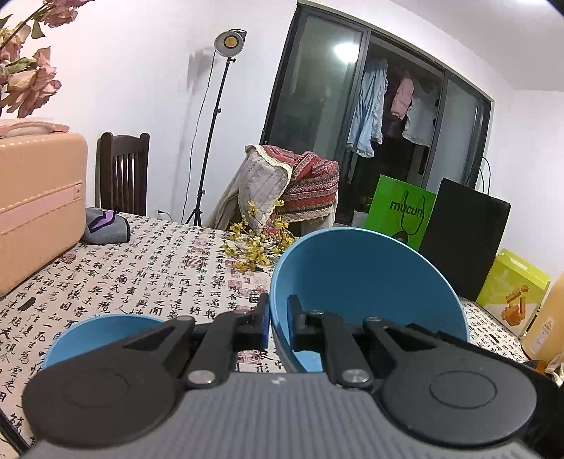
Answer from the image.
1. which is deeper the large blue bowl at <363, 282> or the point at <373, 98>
The point at <373, 98> is the more distant one.
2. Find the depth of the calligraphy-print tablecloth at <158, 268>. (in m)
Maybe 0.490 meters.
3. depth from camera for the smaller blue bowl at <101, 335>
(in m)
The smaller blue bowl at <101, 335> sits about 0.207 meters away.
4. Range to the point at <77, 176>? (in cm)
It's 40.4 centimeters away.
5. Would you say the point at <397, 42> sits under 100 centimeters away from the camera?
Nope
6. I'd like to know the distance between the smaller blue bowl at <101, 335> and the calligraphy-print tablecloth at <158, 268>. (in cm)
Close to 29.2 centimeters.
